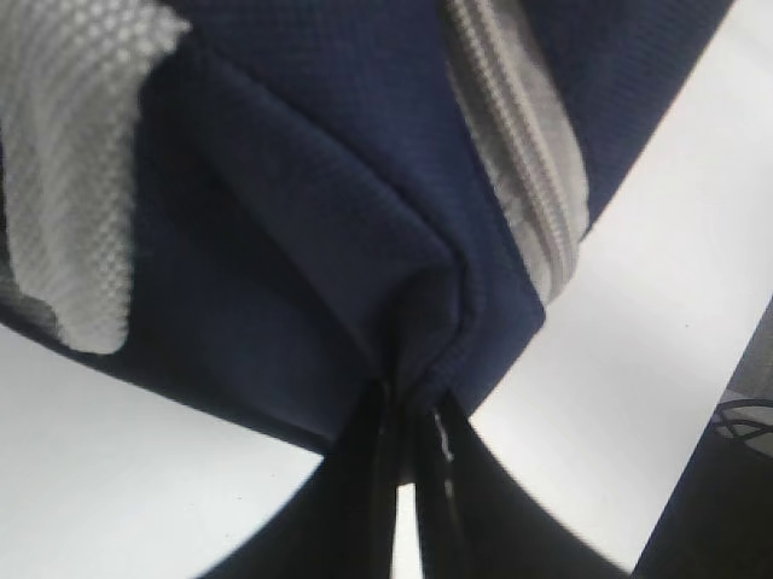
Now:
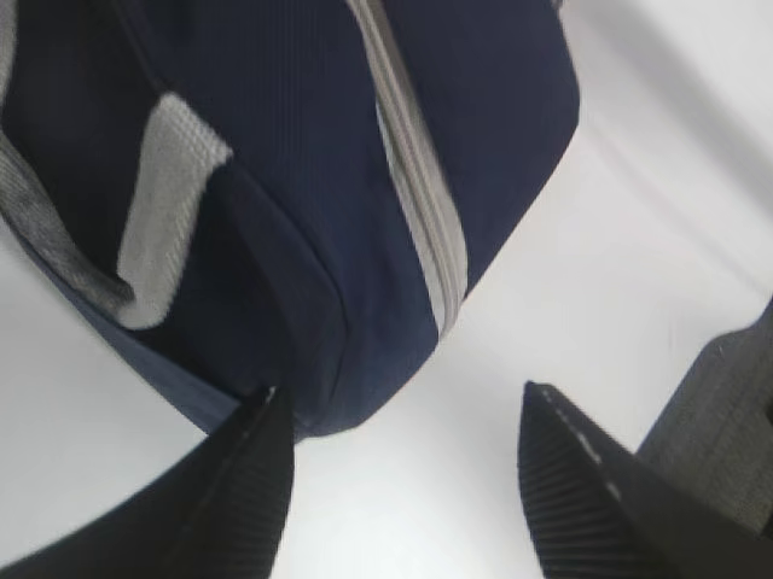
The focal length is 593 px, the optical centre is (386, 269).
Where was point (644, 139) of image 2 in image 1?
out of view
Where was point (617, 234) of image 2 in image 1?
[710, 62]
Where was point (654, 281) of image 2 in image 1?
[756, 118]
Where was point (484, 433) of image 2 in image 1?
[571, 337]
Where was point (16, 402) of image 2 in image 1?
out of view
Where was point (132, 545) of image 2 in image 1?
on the gripper
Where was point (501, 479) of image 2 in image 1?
[596, 387]
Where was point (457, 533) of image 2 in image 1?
[551, 458]
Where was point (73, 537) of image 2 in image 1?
on the gripper
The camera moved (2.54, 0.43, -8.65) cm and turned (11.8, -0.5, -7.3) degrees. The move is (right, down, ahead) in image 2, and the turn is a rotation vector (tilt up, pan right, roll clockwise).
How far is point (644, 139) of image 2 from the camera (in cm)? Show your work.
Same point in image 1: out of view, so can't triangulate
Depth ≈ 46.9 cm
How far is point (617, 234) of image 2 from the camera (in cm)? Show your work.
Same point in image 1: (710, 62)
Lens distortion: small
Corrected for the turn = (710, 62) rotated by (-11.8, 0.5, 7.3) degrees = (718, 231)
Disparity in x = 718 − 617 = 101 px
Pixels from centre = 718 − 386 = 332 px
Depth = (focal length × move right − pixels from centre × move ahead) ÷ disparity = (593 × 2.54 − 332 × (-8.65)) ÷ 101 = (1506.22 − (-2871.8)) ÷ 101 = 4378.02 ÷ 101 = 43.3 cm
